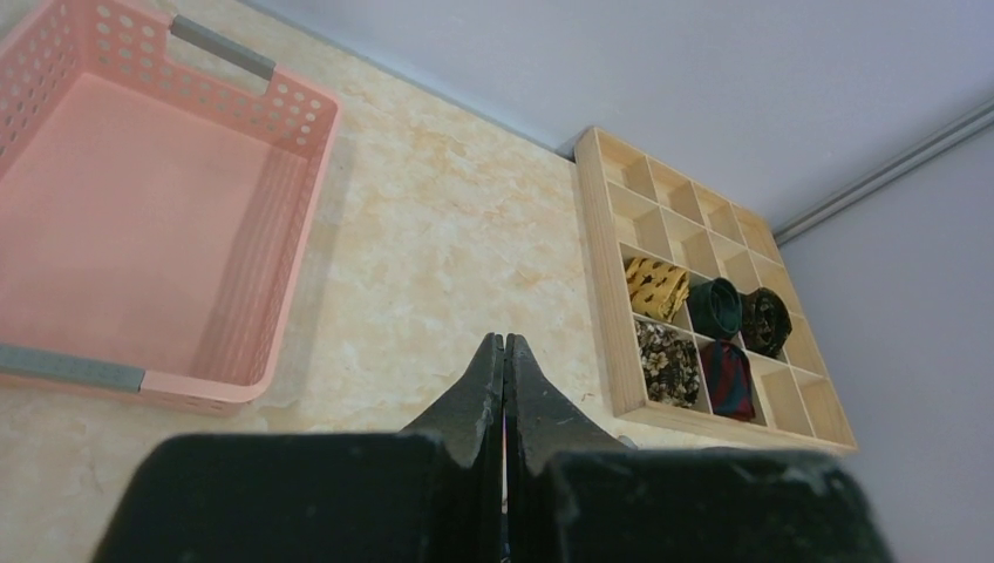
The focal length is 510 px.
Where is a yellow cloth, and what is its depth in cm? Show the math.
Position in the image: (657, 278)
Edges: (627, 282), (686, 298)
Apparent span = √((686 - 627)² + (298 - 282)²) = 61 px
True span ≈ 8.0 cm
Distance from the camera = focal length · true span / apparent span = 510 · 8.0 / 61 = 66.9 cm
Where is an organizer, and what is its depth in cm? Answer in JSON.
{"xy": [163, 164], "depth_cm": 42.2}
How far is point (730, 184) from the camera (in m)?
0.905
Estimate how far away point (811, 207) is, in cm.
94.7
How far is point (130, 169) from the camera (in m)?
0.406
